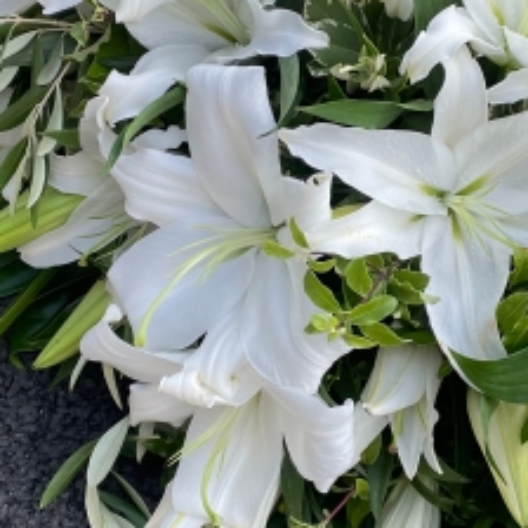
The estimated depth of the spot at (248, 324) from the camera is 79.6 centimetres.
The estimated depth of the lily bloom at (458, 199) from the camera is 80.0 centimetres.
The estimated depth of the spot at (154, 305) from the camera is 79.4 centimetres.
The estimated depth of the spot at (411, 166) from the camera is 78.5 centimetres.
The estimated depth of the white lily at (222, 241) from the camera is 80.5 centimetres.
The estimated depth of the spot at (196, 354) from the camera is 79.2 centimetres.
